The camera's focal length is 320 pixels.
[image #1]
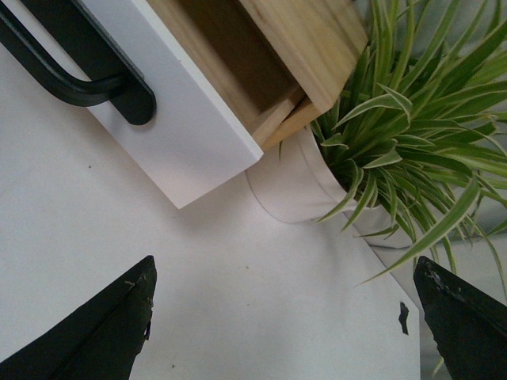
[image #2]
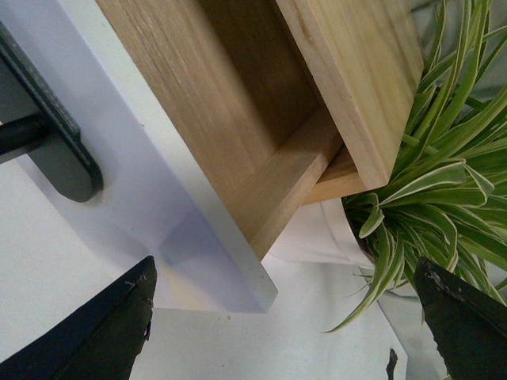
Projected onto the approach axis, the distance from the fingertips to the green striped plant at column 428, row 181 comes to 8 cm.
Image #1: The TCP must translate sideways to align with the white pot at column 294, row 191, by 4 cm to the right.
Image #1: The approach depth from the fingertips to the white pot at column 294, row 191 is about 28 cm.
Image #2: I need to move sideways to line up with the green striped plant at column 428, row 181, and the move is 9 cm to the right.
